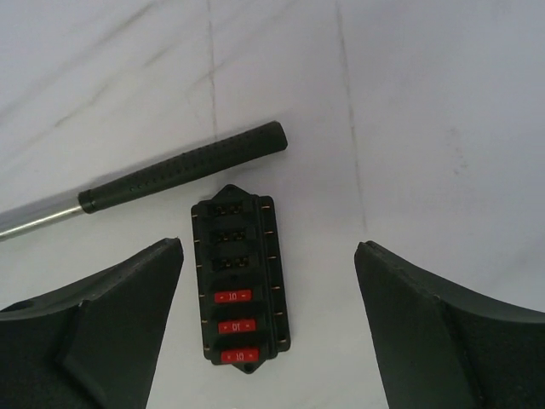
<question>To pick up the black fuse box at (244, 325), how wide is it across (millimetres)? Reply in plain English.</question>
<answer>The span of the black fuse box at (244, 325) from edge to edge is 51 millimeters.</answer>
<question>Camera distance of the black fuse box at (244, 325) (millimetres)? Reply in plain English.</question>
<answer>The black fuse box at (244, 325) is at a depth of 193 millimeters.</answer>
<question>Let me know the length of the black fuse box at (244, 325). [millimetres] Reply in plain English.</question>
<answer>The estimate for the length of the black fuse box at (244, 325) is 114 millimeters.</answer>
